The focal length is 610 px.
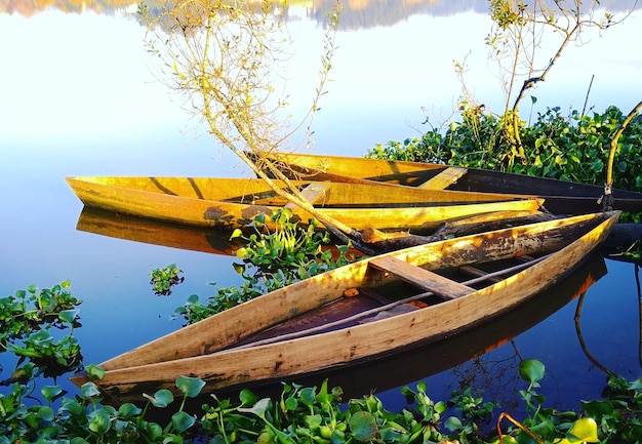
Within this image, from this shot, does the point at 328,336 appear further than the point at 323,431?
Yes

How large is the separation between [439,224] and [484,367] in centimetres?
163

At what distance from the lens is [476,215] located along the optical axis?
491 cm

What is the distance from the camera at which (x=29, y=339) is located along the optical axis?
10.8 feet

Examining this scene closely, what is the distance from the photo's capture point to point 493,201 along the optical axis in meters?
5.10

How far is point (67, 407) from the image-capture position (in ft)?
8.21

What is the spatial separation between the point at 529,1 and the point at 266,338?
1562 centimetres

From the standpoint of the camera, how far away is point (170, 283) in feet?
15.1

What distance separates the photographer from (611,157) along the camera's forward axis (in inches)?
195

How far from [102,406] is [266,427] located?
2.73 feet

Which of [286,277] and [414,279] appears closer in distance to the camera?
[414,279]

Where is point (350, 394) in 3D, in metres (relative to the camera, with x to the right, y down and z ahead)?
(0.15, 0.91, 3.25)

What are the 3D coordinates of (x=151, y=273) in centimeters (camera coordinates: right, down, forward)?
(-131, 40, 474)

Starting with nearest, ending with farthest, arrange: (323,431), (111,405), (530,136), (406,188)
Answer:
(323,431) < (111,405) < (406,188) < (530,136)

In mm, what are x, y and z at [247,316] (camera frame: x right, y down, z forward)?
(-396, 510, 3312)

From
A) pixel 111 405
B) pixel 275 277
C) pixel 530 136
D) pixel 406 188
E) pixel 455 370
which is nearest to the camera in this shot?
pixel 111 405

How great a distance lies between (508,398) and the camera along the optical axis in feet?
10.5

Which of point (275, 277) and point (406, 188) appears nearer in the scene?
point (275, 277)

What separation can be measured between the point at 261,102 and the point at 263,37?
0.42 m

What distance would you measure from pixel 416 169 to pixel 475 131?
3.45 feet

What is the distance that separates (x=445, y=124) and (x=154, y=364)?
5.38m

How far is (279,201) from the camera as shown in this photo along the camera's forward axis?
5.69 m

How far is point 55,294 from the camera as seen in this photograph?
4.12 metres
